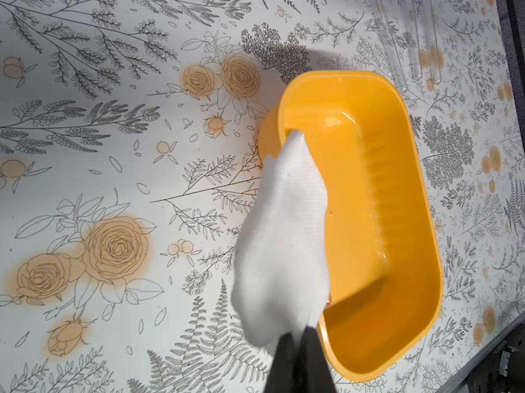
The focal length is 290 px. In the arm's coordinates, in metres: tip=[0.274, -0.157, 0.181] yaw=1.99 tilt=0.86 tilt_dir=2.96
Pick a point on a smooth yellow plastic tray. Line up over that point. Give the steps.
Smooth yellow plastic tray: at (346, 107)
Going straight down, the gripper lands at: (179, 283)
Error right in the picture ~ 0.168 m
Error up in the picture ~ 0.171 m
Picture right, in the arm's axes = (cos(yaw), sin(yaw)) = (cos(1.99), sin(1.99)) = (-0.407, 0.913)
Picture up, in the arm's axes = (-sin(yaw), cos(yaw)) = (-0.913, -0.407)
Move = error right * picture right + error up * picture up = 0.168 * (-0.407, 0.913) + 0.171 * (-0.913, -0.407) = (-0.224, 0.084) m
New position = tip + move = (0.274, -0.157) + (-0.224, 0.084) = (0.050, -0.073) m
Distance to move = sqrt((-0.224)**2 + 0.084**2) = 0.239 m
Lined up to begin with (within 0.02 m)? 0.239 >= 0.02, so no
